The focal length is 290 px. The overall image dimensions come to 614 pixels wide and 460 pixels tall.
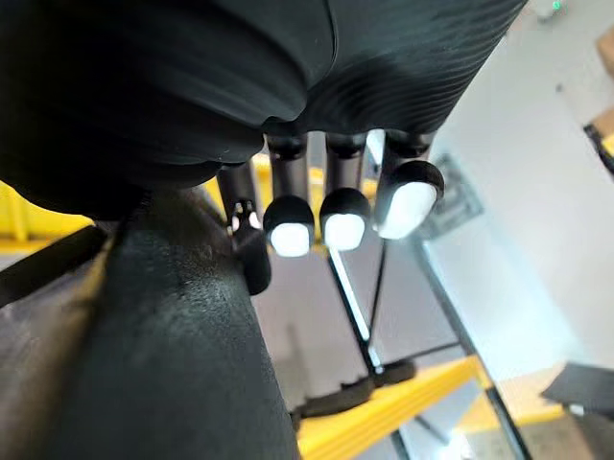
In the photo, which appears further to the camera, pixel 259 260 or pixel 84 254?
pixel 259 260

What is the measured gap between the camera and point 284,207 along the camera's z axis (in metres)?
0.115

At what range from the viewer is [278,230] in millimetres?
113

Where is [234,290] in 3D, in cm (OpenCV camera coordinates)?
(-1.9, 1.4, 8.4)

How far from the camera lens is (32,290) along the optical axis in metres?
0.076

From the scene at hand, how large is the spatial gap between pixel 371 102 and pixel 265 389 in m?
0.080

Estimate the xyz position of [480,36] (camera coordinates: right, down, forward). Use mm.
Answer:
(38, -43, 60)

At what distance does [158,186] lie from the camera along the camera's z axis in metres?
0.071

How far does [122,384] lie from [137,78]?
0.047 m

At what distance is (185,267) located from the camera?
0.070 meters

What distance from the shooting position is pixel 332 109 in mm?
85

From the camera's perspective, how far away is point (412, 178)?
99 mm

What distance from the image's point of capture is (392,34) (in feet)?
0.187

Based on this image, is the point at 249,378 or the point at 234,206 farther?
the point at 234,206

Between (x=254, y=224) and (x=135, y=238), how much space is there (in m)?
0.064

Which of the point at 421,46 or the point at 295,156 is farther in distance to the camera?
the point at 295,156

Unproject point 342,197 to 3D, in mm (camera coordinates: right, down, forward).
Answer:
(18, -19, 122)

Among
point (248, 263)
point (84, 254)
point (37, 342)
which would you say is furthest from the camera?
point (248, 263)

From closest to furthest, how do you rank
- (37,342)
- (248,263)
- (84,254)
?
(37,342), (84,254), (248,263)

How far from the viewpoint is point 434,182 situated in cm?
9.9
